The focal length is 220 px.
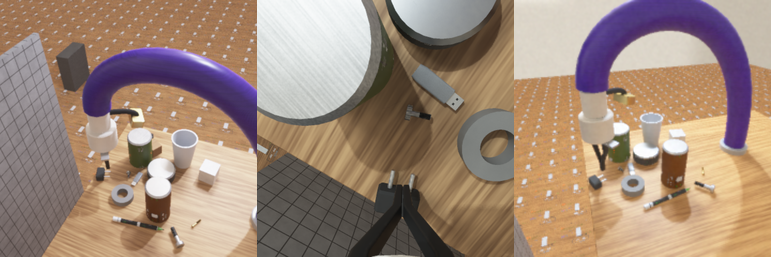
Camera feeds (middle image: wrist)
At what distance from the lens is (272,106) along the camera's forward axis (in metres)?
0.102

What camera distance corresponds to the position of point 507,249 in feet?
0.760

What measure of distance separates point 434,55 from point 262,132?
0.179 metres

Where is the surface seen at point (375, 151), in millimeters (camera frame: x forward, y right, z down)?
(219, -9, 22)

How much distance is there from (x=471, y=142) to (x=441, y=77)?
0.063 metres

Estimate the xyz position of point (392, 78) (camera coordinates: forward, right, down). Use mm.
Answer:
(202, 7, -45)

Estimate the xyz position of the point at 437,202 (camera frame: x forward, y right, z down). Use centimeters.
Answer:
(22.6, 5.3, 7.5)

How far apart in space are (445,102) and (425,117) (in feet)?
0.071

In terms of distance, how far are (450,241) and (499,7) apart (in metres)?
0.228

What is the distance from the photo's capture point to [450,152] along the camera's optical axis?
0.699ft

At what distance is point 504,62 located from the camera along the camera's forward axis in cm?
19.0

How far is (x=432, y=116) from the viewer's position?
0.679ft

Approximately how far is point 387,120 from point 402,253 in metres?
0.602

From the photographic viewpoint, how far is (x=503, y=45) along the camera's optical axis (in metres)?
0.188

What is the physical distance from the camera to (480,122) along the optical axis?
0.608 feet

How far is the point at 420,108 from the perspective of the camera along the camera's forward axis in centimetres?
20.6

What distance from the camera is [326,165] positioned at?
0.746 feet
